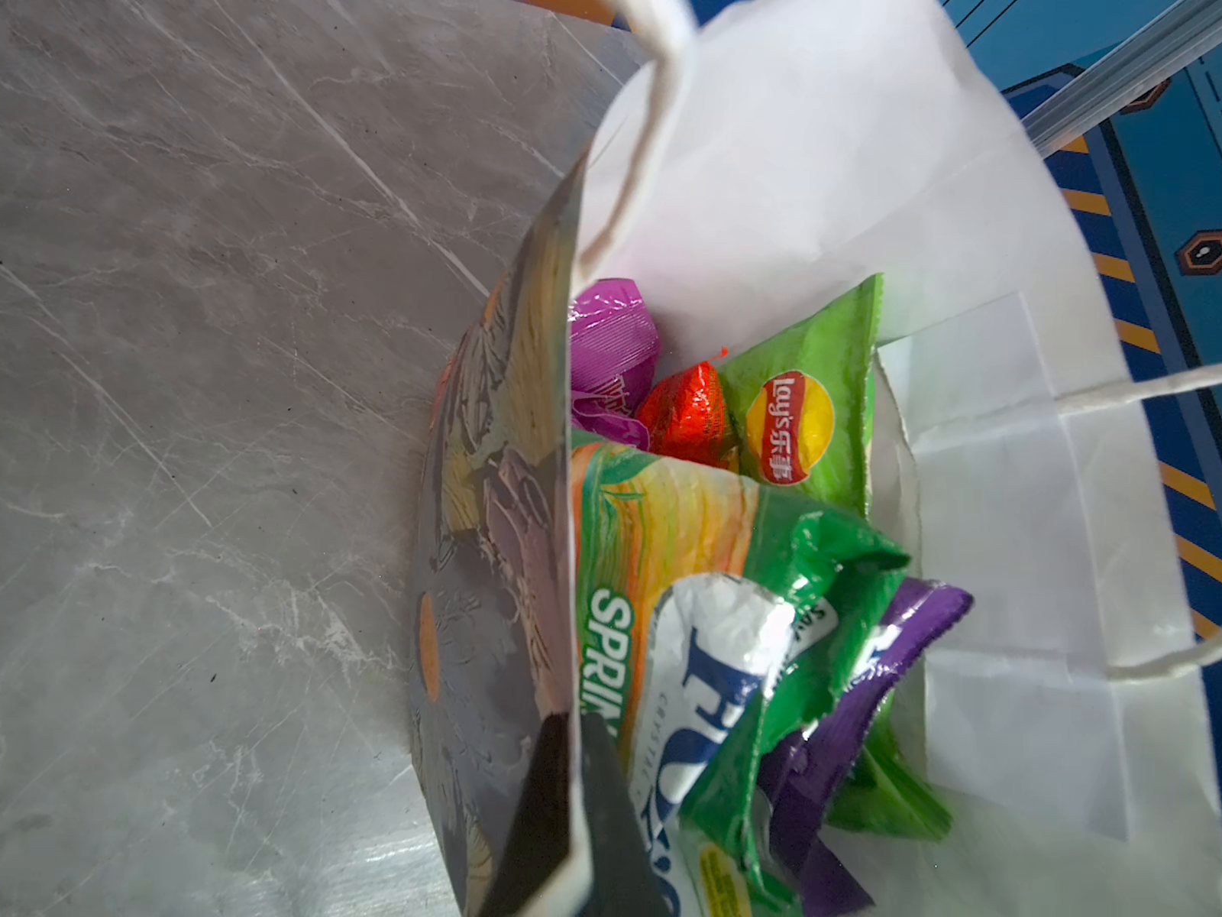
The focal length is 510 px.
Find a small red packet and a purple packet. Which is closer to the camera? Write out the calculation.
Small red packet: at (681, 412), depth ~ 21.1 cm
Purple packet: at (809, 766), depth ~ 14.4 cm
Depths: 14.4 < 21.1
Closer to the camera: purple packet
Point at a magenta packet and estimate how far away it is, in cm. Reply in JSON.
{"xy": [610, 326], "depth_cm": 23.8}
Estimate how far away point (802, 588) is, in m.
0.102
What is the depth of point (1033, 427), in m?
0.147
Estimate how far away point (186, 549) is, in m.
0.283
